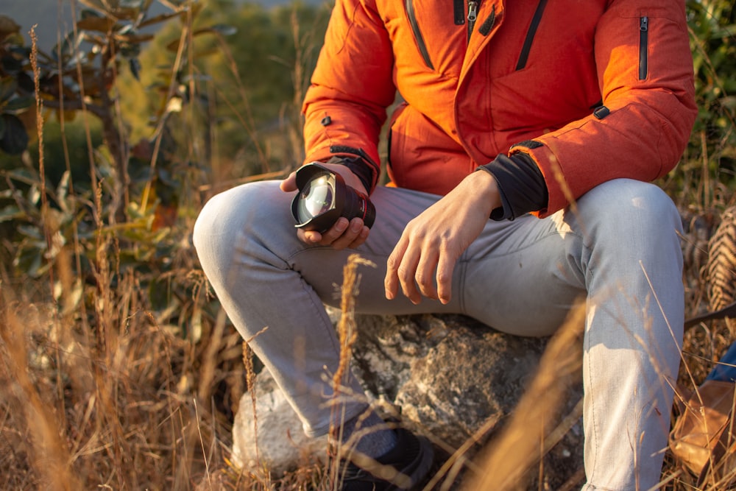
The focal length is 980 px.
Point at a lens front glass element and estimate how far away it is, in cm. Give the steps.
Location: (316, 198)
Endpoints: (299, 221), (330, 177)
Apparent span = √((330 - 299)² + (221 - 177)²) = 54 px
Actual span ≈ 11.2 cm
Depth = focal length · actual span / apparent span = 980 · 11.2 / 54 = 203.3 cm
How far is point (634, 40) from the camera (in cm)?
202.5
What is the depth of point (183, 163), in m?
3.14
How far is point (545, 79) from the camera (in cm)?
213.7
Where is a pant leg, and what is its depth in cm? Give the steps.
Location: (297, 285)
Endpoints: (246, 185), (359, 411)
Apparent span = √((359 - 246)² + (411 - 185)²) = 253 px
Actual span ≈ 53.3 cm
Depth = focal length · actual span / apparent span = 980 · 53.3 / 253 = 206.5 cm
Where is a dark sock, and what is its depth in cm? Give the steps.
Location: (369, 435)
Endpoints: (344, 424), (394, 444)
Apparent span = √((394 - 344)² + (444 - 424)²) = 54 px
Actual span ≈ 11.9 cm
Depth = focal length · actual span / apparent span = 980 · 11.9 / 54 = 216.0 cm
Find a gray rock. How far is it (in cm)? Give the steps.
Location: (271, 433)
Endpoints: (247, 393), (294, 468)
Apparent span = √((294 - 247)² + (468 - 393)²) = 89 px
Actual span ≈ 21.4 cm
Depth = focal length · actual span / apparent span = 980 · 21.4 / 89 = 235.6 cm
